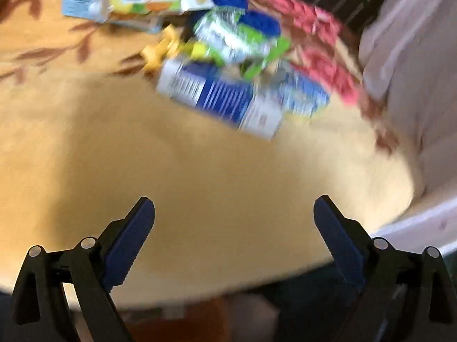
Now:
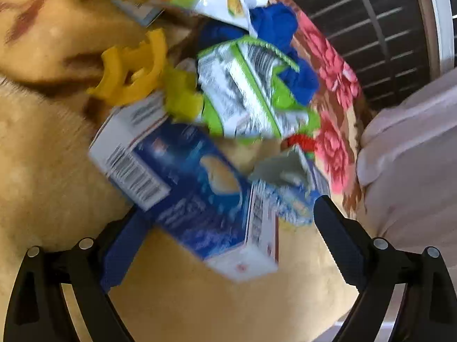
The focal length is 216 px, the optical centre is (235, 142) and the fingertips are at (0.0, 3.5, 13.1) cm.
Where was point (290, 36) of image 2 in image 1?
[243, 3]
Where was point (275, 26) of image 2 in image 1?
[230, 0]
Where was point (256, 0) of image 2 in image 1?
out of view
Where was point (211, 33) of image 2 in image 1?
[194, 19]
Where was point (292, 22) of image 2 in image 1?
out of view
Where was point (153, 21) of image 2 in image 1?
[160, 27]
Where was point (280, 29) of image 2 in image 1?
[234, 1]
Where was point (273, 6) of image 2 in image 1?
out of view
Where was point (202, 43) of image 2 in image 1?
[193, 28]
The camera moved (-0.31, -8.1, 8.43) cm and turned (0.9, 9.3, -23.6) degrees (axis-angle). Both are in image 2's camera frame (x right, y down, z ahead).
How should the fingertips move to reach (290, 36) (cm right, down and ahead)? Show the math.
In image 1: (243, 3)
Lens distortion: too large to triangulate
Depth by eye ≈ 18.1 cm
Right of the camera ≈ 5.2 cm
Down from the camera ≈ -10.0 cm
Offset = (right, down, depth) - fingertips = (5.2, -10.0, 18.1) - (0.0, 3.5, 13.1) = (5.2, -13.5, 5.0) cm
Would closing now pinch that exact spot? no
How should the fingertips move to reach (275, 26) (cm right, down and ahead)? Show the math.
In image 1: (230, 0)
Lens distortion: too large to triangulate
Depth by eye ≈ 16.6 cm
Right of the camera ≈ 3.5 cm
Down from the camera ≈ -10.2 cm
Offset = (right, down, depth) - fingertips = (3.5, -10.2, 16.6) - (0.0, 3.5, 13.1) = (3.5, -13.7, 3.5) cm
Would closing now pinch that exact spot? no
